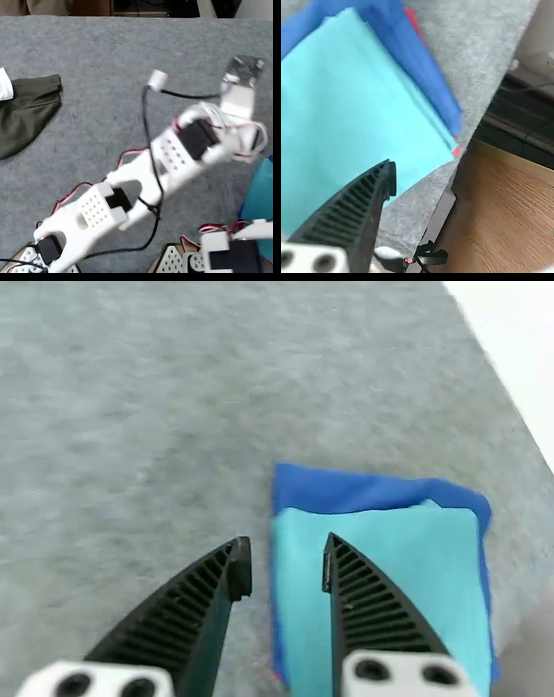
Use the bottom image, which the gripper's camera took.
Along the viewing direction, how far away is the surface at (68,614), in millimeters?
241 millimeters.
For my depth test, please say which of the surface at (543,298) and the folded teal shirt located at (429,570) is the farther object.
The surface at (543,298).
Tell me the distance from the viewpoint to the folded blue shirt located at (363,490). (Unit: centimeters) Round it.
32 centimeters.
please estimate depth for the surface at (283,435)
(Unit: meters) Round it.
0.32 meters.
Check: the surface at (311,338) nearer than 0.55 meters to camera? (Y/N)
Y.
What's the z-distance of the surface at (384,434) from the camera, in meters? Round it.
0.35 meters.
